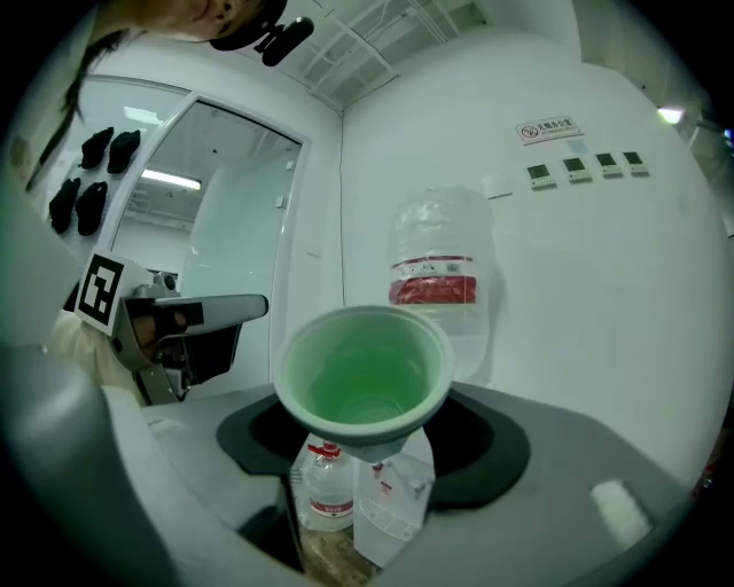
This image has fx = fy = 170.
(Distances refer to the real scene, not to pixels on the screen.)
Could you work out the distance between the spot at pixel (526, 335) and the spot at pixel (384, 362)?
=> 0.533 meters
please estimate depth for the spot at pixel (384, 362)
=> 0.113 meters
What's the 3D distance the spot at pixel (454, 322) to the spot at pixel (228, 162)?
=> 2.113 meters
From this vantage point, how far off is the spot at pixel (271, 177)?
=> 1.087 meters
